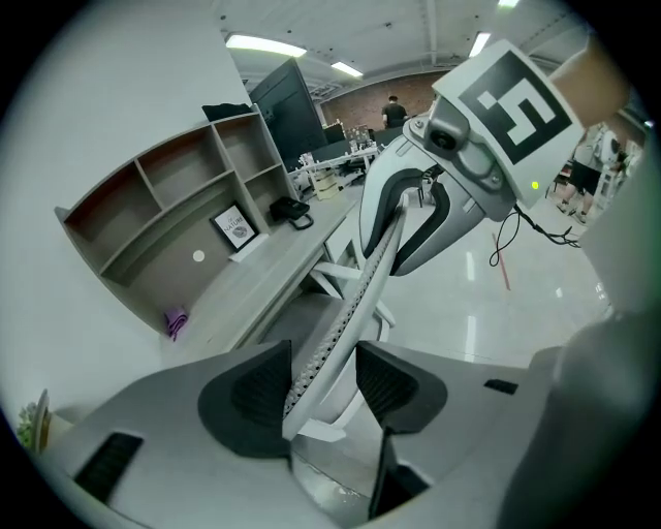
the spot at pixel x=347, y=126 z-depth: 395.2 cm
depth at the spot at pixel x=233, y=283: 51.8 cm
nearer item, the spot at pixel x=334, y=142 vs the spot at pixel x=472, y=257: The spot at pixel x=472, y=257
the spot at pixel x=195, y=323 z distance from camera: 41.7 cm
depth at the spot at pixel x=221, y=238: 63.5 cm
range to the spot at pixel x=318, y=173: 289.2 cm
